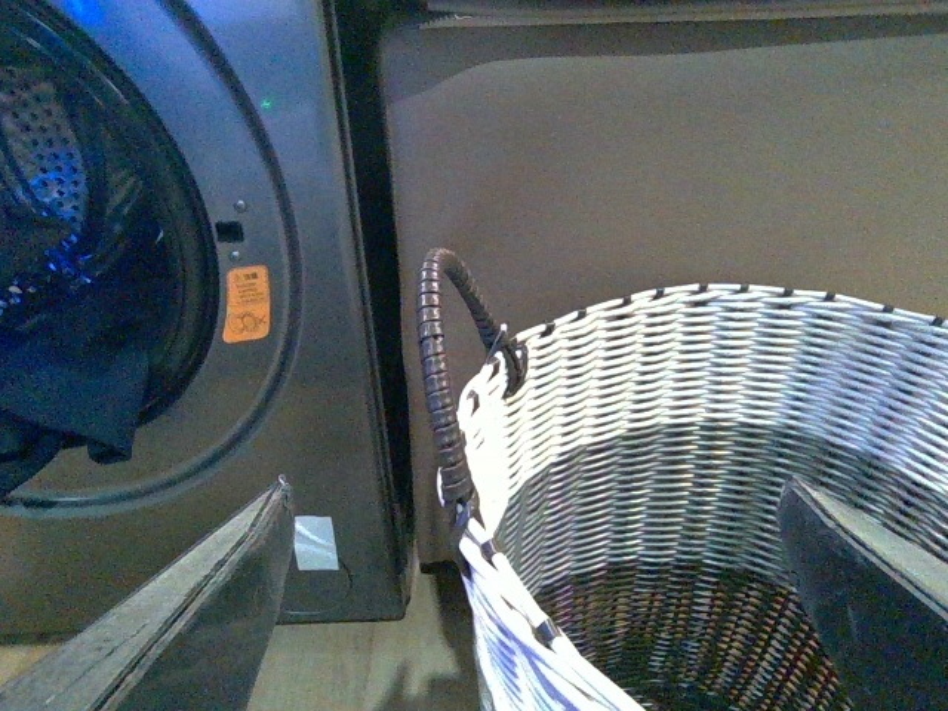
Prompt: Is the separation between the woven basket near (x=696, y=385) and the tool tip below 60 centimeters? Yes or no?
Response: yes

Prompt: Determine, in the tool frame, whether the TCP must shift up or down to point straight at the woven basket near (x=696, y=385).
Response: down

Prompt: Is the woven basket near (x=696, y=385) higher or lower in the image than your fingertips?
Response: higher

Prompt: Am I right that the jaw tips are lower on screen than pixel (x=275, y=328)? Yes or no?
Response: yes

